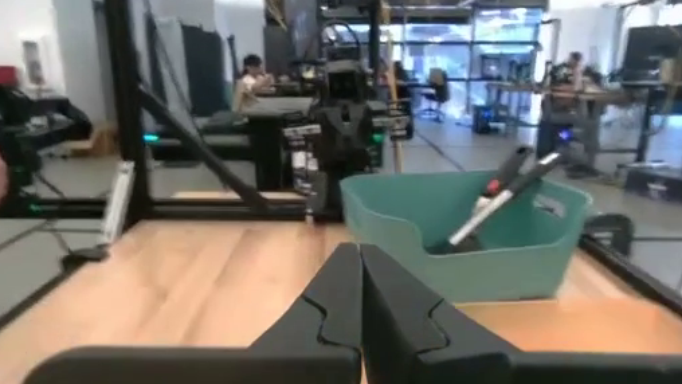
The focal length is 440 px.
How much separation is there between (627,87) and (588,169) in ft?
2.695

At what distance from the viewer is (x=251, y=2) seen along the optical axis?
191.14 inches

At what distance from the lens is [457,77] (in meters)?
5.025

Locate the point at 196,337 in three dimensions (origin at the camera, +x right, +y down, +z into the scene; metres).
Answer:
(-0.146, 0.147, 0.432)

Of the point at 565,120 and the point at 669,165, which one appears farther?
the point at 565,120

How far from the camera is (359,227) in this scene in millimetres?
483

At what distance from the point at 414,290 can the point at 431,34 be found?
207.82 inches

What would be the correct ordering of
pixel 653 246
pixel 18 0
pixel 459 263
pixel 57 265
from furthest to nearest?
pixel 18 0
pixel 653 246
pixel 57 265
pixel 459 263

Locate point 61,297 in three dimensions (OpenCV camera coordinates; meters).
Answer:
(-0.334, 0.126, 0.501)

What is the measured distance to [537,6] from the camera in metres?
4.908

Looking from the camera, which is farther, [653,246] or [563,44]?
[563,44]

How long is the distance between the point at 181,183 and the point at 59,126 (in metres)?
0.299

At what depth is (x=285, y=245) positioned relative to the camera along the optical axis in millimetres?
658

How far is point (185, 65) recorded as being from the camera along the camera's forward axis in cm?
438.2

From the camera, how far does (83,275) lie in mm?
554

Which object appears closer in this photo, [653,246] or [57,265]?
[57,265]

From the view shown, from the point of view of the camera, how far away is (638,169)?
372.0cm

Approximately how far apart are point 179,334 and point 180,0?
4964 millimetres

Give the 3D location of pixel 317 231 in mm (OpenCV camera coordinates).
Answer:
(-40, 65, 716)

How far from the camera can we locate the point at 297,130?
60.8 centimetres

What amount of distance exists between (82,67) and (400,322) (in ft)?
15.474

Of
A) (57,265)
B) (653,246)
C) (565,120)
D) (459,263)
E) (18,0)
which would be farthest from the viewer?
(565,120)

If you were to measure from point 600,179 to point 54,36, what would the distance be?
16.758ft
